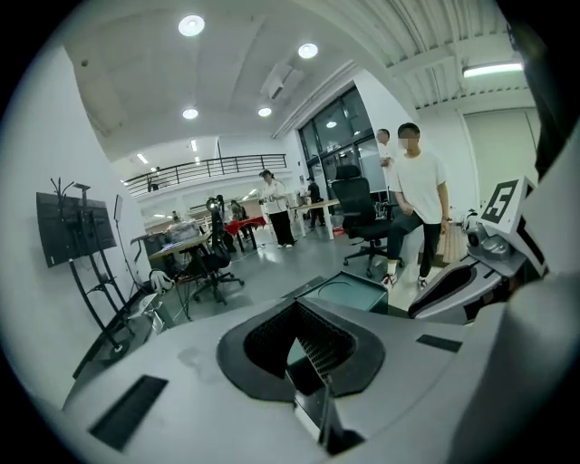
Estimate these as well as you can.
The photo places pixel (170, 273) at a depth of 197 cm.
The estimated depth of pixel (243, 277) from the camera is 189 cm.
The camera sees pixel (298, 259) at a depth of 210 cm.
